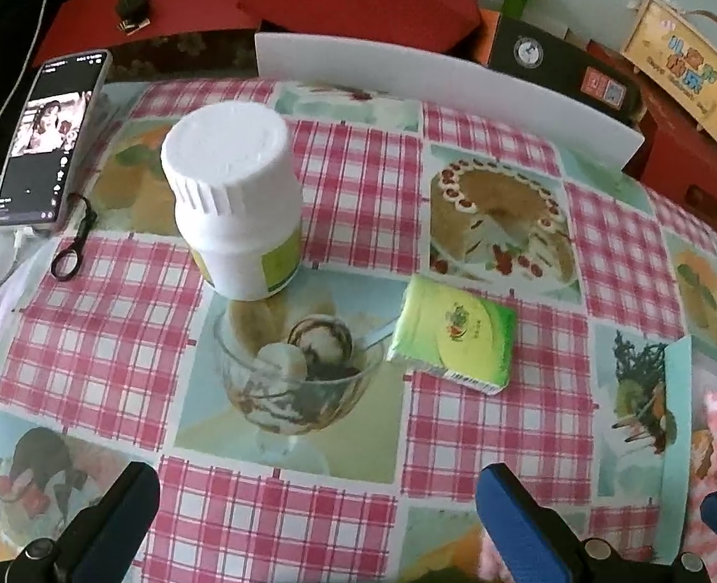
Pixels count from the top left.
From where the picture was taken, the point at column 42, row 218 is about 8.5 inches away.
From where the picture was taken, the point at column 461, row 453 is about 7.4 inches away.
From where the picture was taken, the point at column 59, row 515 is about 5.4 inches away.
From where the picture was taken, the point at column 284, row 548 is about 6.1 inches away.
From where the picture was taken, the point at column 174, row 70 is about 17.7 inches away.
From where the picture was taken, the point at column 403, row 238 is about 9.7 inches away.
